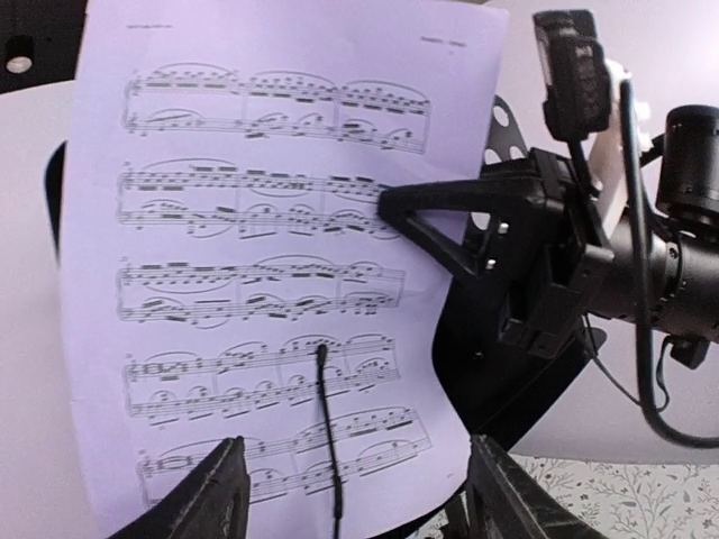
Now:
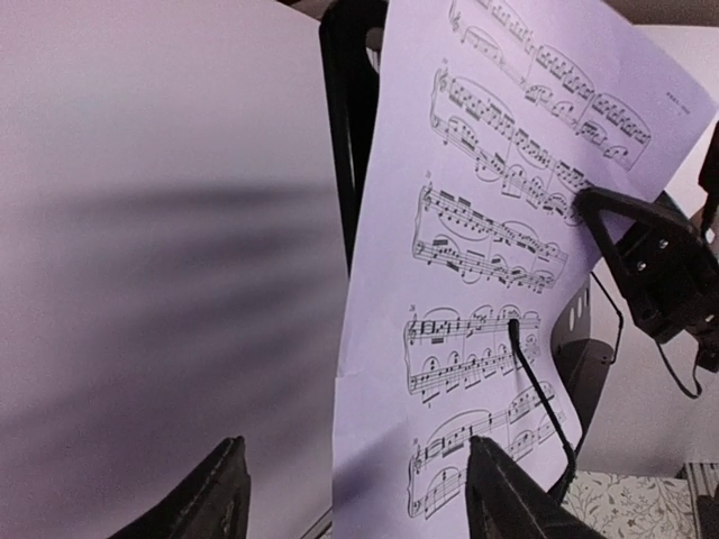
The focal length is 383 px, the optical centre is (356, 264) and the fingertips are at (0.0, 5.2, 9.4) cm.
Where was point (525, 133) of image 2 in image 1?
[258, 171]
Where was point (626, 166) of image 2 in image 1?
[417, 149]
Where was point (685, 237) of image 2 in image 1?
[527, 209]
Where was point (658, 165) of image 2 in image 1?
[458, 129]
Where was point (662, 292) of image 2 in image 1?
[527, 290]
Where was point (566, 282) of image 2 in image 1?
[421, 298]
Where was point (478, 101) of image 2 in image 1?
[176, 174]
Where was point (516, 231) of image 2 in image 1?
[284, 265]
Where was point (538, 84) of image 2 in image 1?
[262, 116]
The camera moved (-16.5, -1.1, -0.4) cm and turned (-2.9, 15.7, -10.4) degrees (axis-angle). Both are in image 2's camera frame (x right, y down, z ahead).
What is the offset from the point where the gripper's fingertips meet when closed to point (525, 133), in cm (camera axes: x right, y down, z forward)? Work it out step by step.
Same point in image 1: (258, 171)
Lens distortion: noticeable, but triangulation still works here
Corrected for the turn = (258, 171) rotated by (2.9, -15.7, 10.4) degrees = (156, 110)
Shift in x = 156 - 525 = -369 px
Pixels from centre = 156 - 356 = -200 px
Depth = (focal length · move right - pixels from centre · move ahead) / shift = (383 · (-16.5) - (-200) · (-0.4)) / (-369) = (-6319.5 - 80) / (-369) = -6399.5 / (-369) = 17.3 cm
Right of the camera ≈ 8.5 cm
Down from the camera ≈ -6.6 cm
From the fingertips = (right, down, depth) - fingertips = (8.5, -6.6, 17.3) - (0.0, 5.2, 9.4) = (8.5, -11.8, 7.9) cm
Between the fingers? no
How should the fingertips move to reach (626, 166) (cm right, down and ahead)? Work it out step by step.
Same point in image 1: (417, 149)
Lens distortion: too large to triangulate
Depth by eye ≈ 18.2 cm
Right of the camera ≈ 15.9 cm
Down from the camera ≈ -5.7 cm
From the fingertips = (right, down, depth) - fingertips = (15.9, -5.7, 18.2) - (0.0, 5.2, 9.4) = (15.9, -10.9, 8.8) cm
Between the fingers? no
